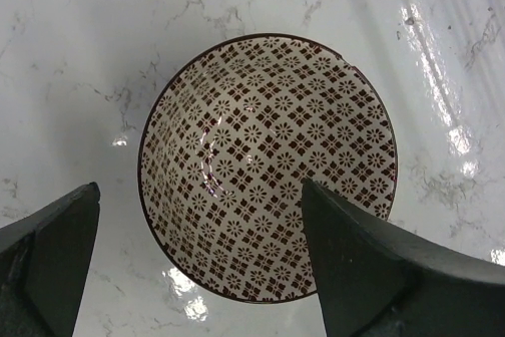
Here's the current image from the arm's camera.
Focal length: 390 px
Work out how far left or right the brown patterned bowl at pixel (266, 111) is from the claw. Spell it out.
Right thirty-six millimetres
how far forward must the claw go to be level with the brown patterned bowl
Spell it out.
Sixty-nine millimetres
